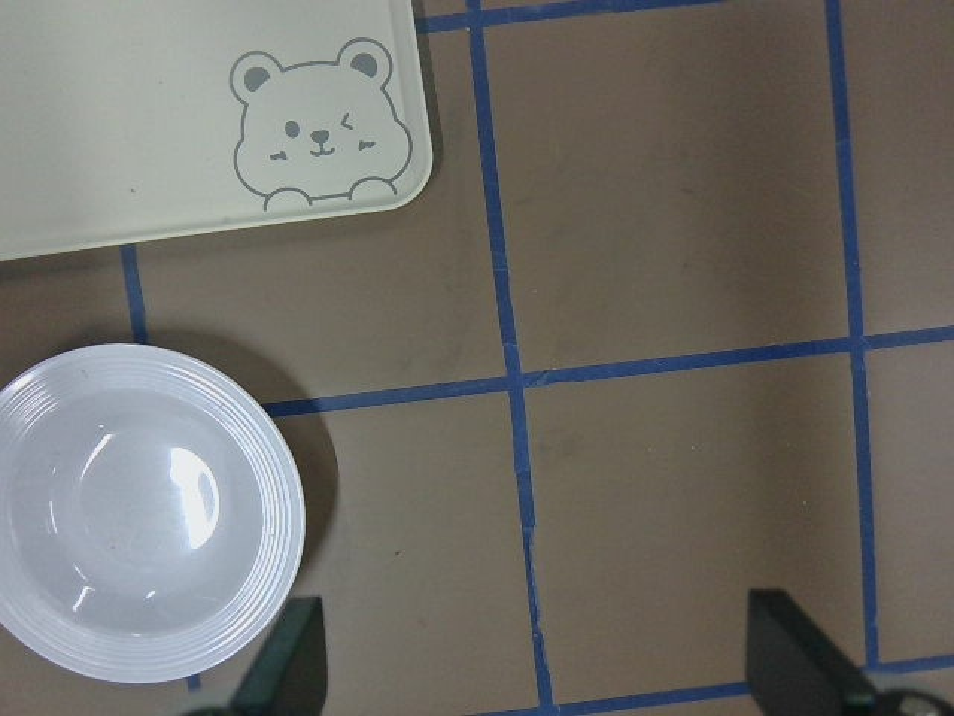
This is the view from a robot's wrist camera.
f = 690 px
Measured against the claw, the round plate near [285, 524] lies left.
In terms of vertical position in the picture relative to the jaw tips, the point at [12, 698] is further down.
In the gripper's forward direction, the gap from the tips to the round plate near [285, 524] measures 28.2 centimeters.
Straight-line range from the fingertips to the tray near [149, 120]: 41.8 centimeters.
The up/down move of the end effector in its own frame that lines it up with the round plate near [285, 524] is 8.2 centimeters down.
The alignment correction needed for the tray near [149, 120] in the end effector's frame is 22.5 centimeters left and 17.8 centimeters up.
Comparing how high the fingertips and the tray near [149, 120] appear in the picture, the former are lower.
